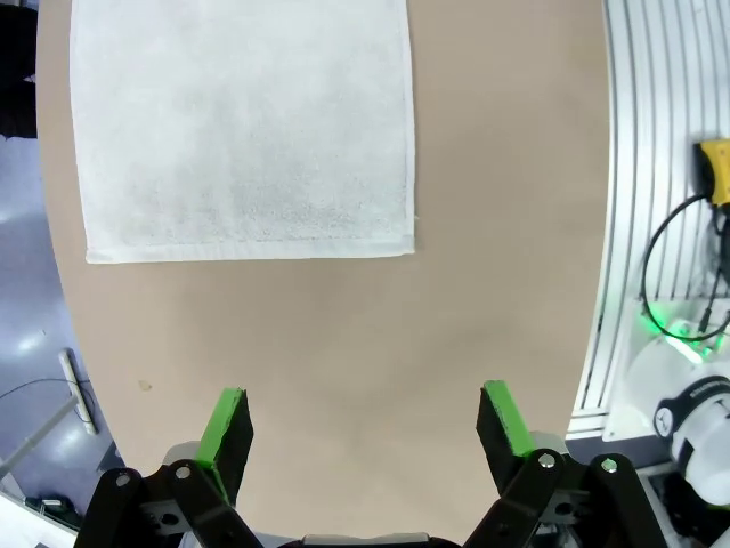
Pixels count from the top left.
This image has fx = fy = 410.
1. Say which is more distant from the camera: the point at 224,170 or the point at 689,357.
The point at 689,357
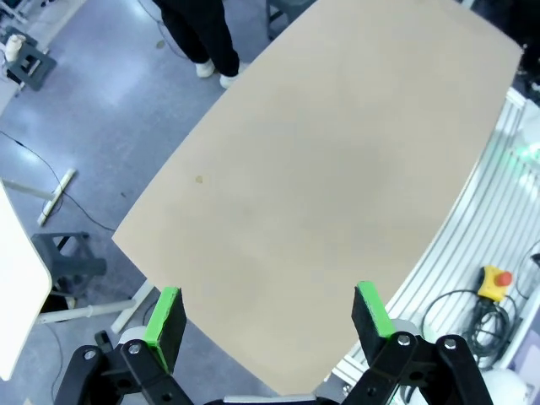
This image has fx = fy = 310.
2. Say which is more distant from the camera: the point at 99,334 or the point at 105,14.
The point at 105,14
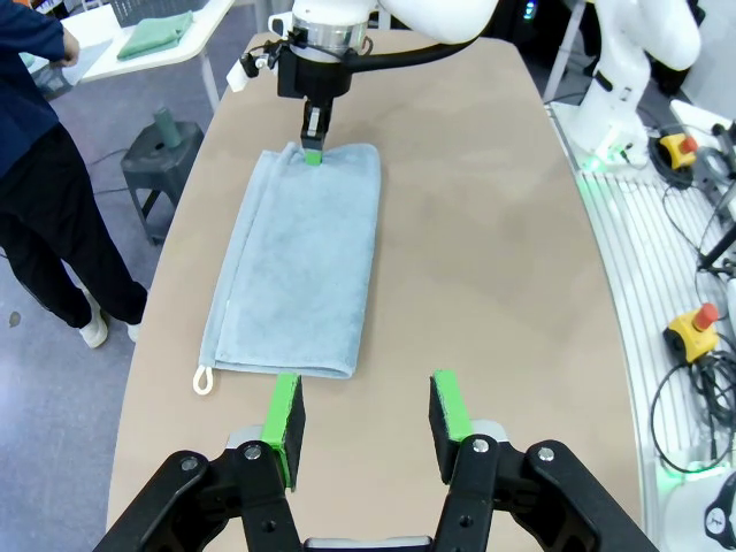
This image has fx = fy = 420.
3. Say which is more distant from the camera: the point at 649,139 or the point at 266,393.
The point at 649,139
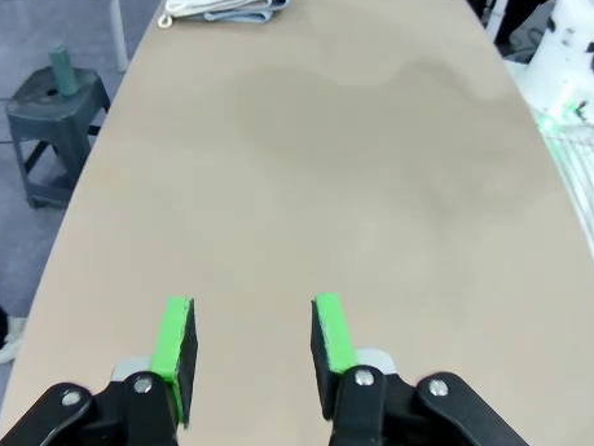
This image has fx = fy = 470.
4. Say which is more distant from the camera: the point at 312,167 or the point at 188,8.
The point at 188,8
